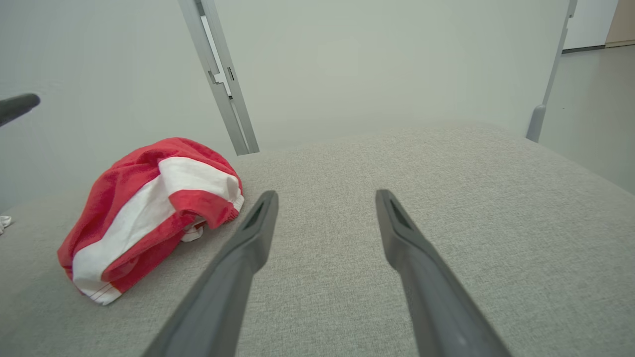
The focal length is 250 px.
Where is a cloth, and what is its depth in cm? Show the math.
Pixel: (172, 184)
Edges: (112, 166), (170, 252)
Size in pixels = sqrt((170 - 112)^2 + (252 - 166)^2) = 104 px
Actual size ≈ 10.0 cm
Distance = focal length * actual size / size in pixels = 250 * 10.0 / 104 = 24.0 cm
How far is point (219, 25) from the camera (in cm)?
61.3
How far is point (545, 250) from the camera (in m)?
0.205
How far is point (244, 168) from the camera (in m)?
0.416
